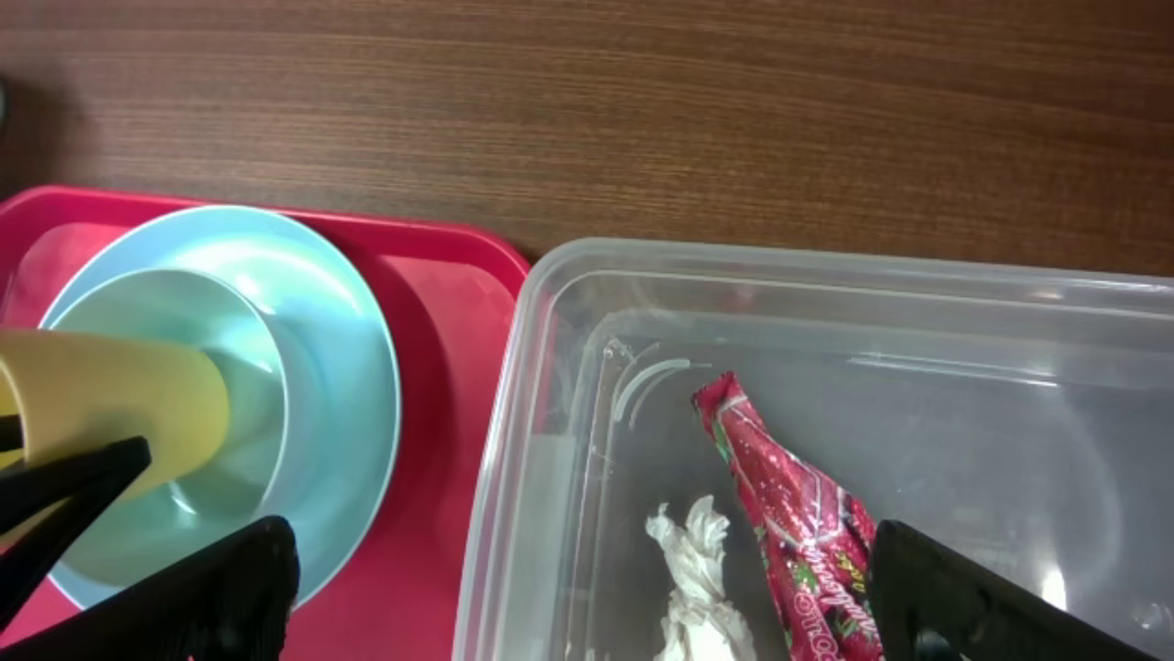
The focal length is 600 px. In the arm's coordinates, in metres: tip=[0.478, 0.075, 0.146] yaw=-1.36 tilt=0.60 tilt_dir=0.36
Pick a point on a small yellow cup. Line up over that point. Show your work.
Small yellow cup: pixel (96, 388)
Where the gripper would land: (620, 475)
Error right in the picture ≈ -0.167 m
Error up in the picture ≈ 0.031 m
Picture right, in the arm's axes = (cos(yaw), sin(yaw)) = (cos(-1.36), sin(-1.36)) = (0.209, -0.978)
Picture up, in the arm's axes = (-sin(yaw), cos(yaw)) = (0.978, 0.209)
Move = error right × picture right + error up × picture up = -0.167 × (0.209, -0.978) + 0.031 × (0.978, 0.209) = (-0.005, 0.170) m
New position = tip + move = (0.478, 0.075) + (-0.005, 0.170) = (0.473, 0.245) m
Distance to move = √((-0.005)² + 0.170²) = 0.170 m
Lined up before the move (within 0.02 m)? 0.170 ≥ 0.02, so no
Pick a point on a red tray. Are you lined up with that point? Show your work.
Red tray: pixel (443, 268)
Where the gripper would land: (620, 475)
Error right in the picture ≈ -0.079 m
Error up in the picture ≈ 0.089 m
Picture right, in the arm's axes = (cos(yaw), sin(yaw)) = (cos(-1.36), sin(-1.36)) = (0.209, -0.978)
Picture up, in the arm's axes = (-sin(yaw), cos(yaw)) = (0.978, 0.209)
Move = error right × picture right + error up × picture up = -0.079 × (0.209, -0.978) + 0.089 × (0.978, 0.209) = (0.071, 0.096) m
New position = tip + move = (0.478, 0.075) + (0.071, 0.096) = (0.549, 0.171) m
Distance to move = √(0.071² + 0.096²) = 0.119 m
Lined up (within 0.02 m)? 0.119 ≥ 0.02, so no
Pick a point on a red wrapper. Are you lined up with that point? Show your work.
Red wrapper: pixel (813, 522)
Where the gripper would land: (620, 475)
Error right in the picture ≈ 0.070 m
Error up in the picture ≈ -0.014 m
Picture right, in the arm's axes = (cos(yaw), sin(yaw)) = (cos(-1.36), sin(-1.36)) = (0.209, -0.978)
Picture up, in the arm's axes = (-sin(yaw), cos(yaw)) = (0.978, 0.209)
Move = error right × picture right + error up × picture up = 0.070 × (0.209, -0.978) + (-0.014) × (0.978, 0.209) = (0.001, -0.071) m
New position = tip + move = (0.478, 0.075) + (0.001, -0.071) = (0.479, 0.004) m
Distance to move = √(0.001² + (-0.071)²) = 0.071 m
Lined up (within 0.02 m)? 0.071 ≥ 0.02, so no
